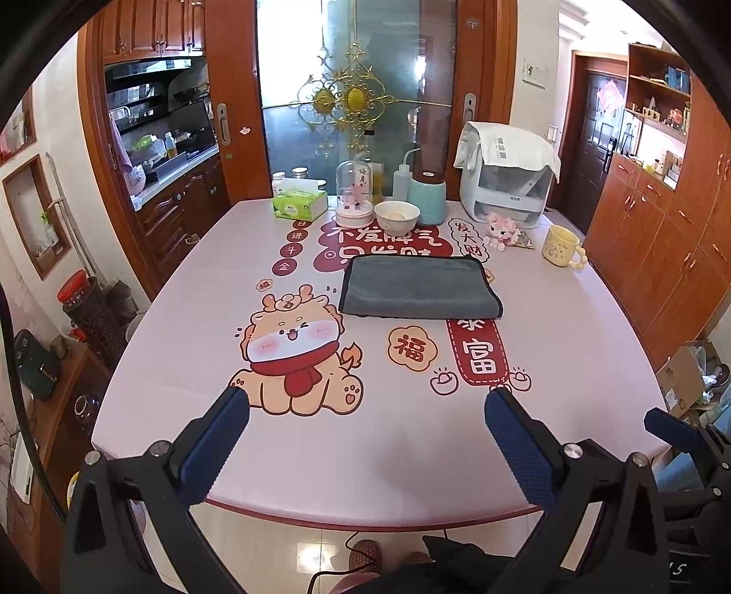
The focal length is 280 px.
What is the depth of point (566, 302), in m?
0.522
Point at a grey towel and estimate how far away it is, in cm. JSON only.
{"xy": [418, 287], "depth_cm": 52.4}
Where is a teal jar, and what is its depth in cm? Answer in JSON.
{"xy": [426, 200], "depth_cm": 67.8}
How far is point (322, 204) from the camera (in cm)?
76.4
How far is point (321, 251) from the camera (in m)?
0.641
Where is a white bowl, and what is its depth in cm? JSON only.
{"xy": [397, 215], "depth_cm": 68.3}
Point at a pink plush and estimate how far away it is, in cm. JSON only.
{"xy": [499, 228], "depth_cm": 63.2}
